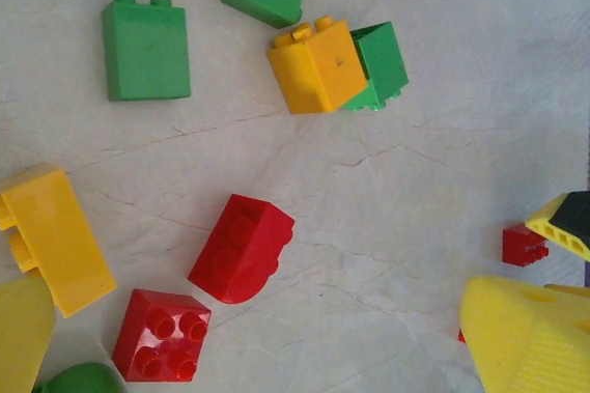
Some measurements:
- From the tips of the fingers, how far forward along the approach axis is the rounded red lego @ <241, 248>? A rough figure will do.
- 0.07 meters
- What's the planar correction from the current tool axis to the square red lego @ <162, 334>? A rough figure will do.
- Left by 0.04 meters / down by 0.07 meters
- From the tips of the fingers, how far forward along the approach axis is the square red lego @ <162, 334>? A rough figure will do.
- 0.05 meters
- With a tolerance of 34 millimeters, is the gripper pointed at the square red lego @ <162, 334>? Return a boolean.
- False
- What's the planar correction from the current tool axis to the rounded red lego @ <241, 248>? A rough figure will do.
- Left by 0.01 meters / down by 0.05 meters
